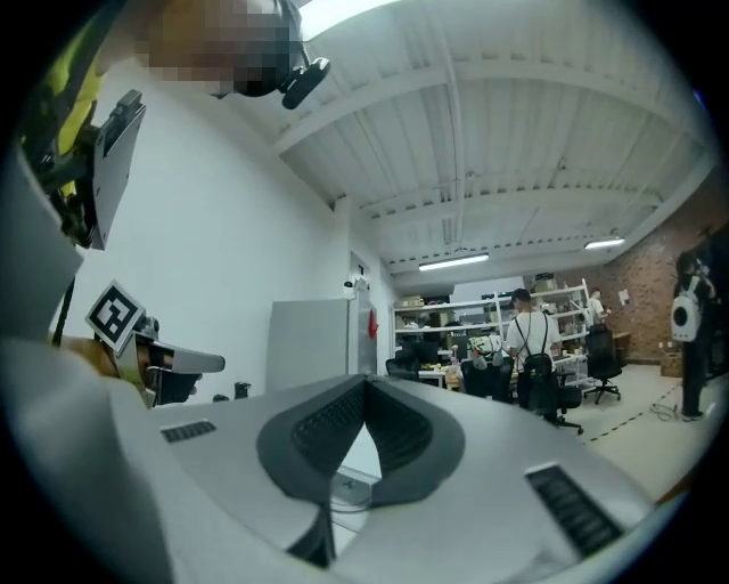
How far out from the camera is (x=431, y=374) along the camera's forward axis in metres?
2.36

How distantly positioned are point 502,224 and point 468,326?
1850mm

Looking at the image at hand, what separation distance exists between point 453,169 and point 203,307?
2.40 m

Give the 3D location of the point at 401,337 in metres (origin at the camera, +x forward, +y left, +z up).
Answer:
(3.815, -0.858, -1.084)

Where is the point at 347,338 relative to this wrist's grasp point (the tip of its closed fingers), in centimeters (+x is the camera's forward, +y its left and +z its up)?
(69.7, 7.0, -17.9)

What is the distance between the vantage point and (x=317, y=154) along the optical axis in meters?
1.43

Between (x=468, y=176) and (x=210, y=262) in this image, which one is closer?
(x=210, y=262)

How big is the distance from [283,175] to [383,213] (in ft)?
4.76

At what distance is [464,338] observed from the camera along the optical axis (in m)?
2.40

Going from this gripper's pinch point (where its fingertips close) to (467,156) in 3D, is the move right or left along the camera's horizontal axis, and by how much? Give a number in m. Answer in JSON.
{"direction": "right", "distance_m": 1.044}

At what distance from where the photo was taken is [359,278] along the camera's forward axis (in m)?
1.87

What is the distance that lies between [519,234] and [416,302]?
7.803 ft

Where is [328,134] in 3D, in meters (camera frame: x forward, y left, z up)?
(1.223, 0.319, 1.402)

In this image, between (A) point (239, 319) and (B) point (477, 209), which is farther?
(B) point (477, 209)

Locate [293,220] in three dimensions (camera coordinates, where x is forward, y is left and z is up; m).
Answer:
(1.374, 0.613, 0.598)

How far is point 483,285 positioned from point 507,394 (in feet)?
11.18

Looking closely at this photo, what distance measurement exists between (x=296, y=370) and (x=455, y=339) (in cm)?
244.6

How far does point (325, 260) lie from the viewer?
1733mm

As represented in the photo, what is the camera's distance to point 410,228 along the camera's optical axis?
264.7 centimetres

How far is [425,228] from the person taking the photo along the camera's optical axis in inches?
103.04

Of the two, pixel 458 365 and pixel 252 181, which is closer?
pixel 252 181

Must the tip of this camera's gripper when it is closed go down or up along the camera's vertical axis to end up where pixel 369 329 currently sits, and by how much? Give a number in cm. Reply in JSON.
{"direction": "down", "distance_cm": 17.5}

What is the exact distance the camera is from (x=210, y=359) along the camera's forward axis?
176mm

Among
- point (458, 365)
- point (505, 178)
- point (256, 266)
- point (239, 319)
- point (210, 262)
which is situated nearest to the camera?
point (210, 262)

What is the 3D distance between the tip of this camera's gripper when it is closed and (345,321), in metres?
0.73

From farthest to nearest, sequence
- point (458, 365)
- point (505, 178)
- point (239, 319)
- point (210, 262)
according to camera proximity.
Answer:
point (458, 365) → point (505, 178) → point (239, 319) → point (210, 262)

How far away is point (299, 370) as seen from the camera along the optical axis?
82.7 centimetres
